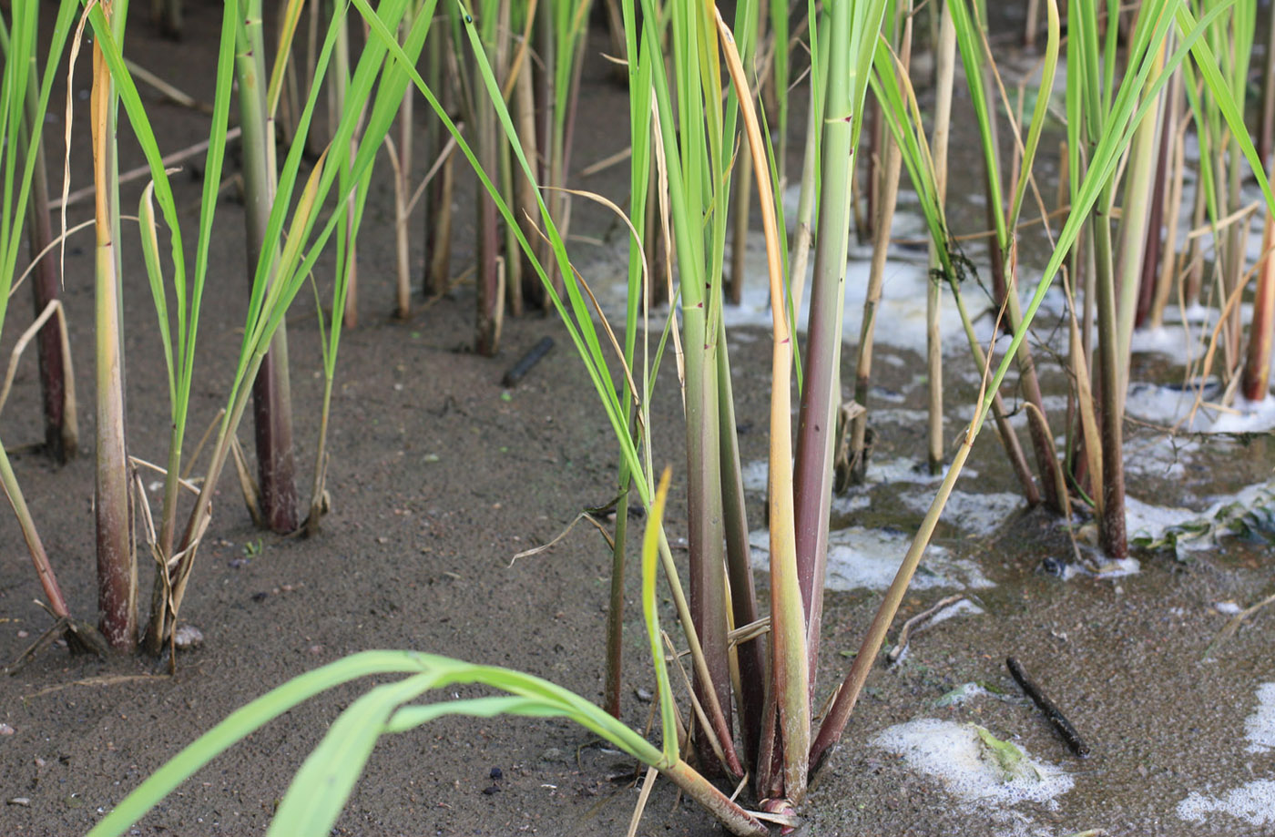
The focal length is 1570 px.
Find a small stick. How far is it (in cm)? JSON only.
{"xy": [1048, 709], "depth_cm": 73.9}
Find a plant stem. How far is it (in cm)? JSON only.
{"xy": [107, 387], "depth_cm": 72.2}
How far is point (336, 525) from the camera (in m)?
0.90
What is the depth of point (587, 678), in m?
0.77
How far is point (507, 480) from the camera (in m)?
0.96
